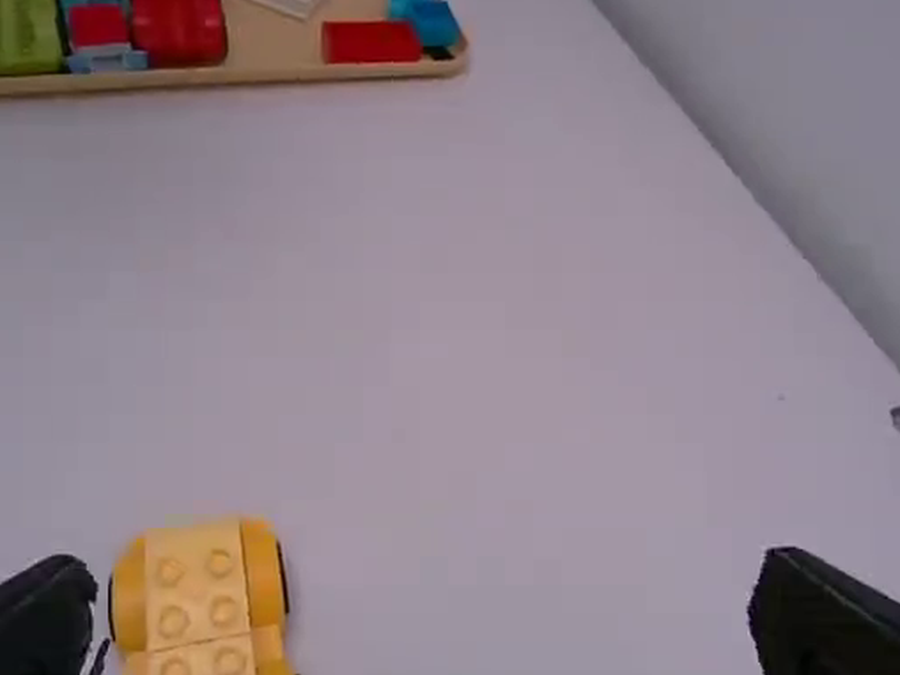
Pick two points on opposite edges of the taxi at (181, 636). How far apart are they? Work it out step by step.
Physical size ≈ 5.6 cm
Endpoints: (112, 636), (286, 636)
Size in pixels = 286 - 112 = 174 px
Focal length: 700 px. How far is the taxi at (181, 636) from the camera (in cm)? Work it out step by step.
Distance = focal length × physical size / size in pixels = 700 × 5.6 / 174 = 22.5 cm
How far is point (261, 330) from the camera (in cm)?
34.3
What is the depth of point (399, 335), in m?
0.354
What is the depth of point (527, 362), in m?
0.357
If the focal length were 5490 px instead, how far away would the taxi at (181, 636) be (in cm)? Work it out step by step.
Distance = focal length × physical size / size in pixels = 5490 × 5.6 / 174 = 176.7 cm
